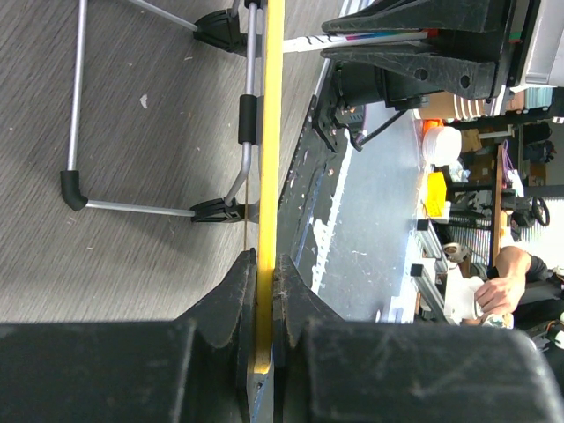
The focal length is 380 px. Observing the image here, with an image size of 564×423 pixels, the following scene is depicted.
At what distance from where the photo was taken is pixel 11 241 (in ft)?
0.68

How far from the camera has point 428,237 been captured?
0.95 metres

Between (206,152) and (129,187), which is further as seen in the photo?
(206,152)

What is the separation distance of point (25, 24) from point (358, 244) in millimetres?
514

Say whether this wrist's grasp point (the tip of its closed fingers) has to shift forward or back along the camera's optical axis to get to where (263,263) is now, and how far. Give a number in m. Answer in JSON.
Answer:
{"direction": "back", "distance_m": 0.030}

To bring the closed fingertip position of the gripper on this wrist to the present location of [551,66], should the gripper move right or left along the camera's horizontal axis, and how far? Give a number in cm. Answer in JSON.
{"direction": "right", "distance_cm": 12.9}

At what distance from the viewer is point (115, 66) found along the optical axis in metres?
0.26

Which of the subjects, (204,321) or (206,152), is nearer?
(204,321)

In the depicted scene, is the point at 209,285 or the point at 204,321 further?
the point at 209,285

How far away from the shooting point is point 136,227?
276 millimetres

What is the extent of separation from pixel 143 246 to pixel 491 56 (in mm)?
259

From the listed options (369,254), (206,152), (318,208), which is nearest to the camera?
(206,152)

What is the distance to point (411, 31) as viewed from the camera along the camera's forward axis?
0.895 feet

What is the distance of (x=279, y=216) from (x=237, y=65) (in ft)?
0.55

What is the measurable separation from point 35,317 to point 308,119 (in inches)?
14.63

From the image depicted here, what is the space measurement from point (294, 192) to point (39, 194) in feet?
0.95

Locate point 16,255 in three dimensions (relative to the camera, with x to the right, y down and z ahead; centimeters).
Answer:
(-15.1, 2.5, 20.9)

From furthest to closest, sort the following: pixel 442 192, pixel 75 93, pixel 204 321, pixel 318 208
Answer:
pixel 442 192 → pixel 318 208 → pixel 75 93 → pixel 204 321

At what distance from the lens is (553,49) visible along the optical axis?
0.565ft

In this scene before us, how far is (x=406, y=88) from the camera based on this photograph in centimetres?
48.2

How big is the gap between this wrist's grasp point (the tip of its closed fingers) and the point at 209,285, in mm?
202

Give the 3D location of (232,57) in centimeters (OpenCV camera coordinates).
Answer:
(-4.8, -14.9, 36.7)

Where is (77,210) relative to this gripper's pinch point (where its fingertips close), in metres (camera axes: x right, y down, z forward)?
(-0.124, -0.020, 0.090)

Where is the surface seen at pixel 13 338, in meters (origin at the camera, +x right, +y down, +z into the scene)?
(-0.024, 0.011, 0.032)

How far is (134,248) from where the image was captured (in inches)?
10.81

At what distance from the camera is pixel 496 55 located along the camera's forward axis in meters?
0.22

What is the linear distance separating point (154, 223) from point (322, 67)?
0.35m
